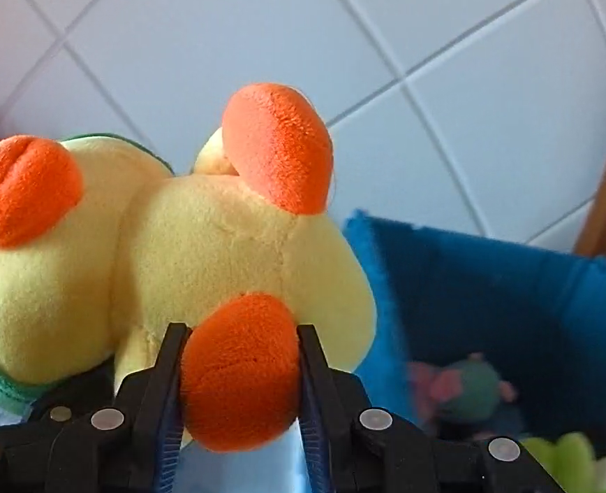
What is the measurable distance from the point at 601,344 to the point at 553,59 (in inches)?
18.28

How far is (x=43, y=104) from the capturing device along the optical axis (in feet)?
2.136

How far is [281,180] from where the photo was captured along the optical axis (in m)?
0.113

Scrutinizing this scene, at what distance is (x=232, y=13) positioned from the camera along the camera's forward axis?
589 mm

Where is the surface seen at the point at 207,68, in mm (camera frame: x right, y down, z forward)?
(-146, -283, 632)

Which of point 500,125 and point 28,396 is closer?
point 28,396

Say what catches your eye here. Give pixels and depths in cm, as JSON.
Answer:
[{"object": "blue fabric storage bin", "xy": [565, 328], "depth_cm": 54.2}]

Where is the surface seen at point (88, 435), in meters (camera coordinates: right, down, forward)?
(-0.036, 0.034, 0.063)

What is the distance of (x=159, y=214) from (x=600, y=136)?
851mm

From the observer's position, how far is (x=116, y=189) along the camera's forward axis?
11.1 centimetres

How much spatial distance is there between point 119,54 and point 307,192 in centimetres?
65.8

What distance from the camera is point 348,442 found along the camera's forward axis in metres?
0.073

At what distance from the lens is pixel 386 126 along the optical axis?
2.222ft

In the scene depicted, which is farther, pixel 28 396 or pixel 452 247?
pixel 452 247

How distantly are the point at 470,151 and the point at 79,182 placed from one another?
2.301 ft

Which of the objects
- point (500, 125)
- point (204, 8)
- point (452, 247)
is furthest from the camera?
point (500, 125)

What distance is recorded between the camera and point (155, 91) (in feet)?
2.130

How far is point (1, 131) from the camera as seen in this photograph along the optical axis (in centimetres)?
67.2
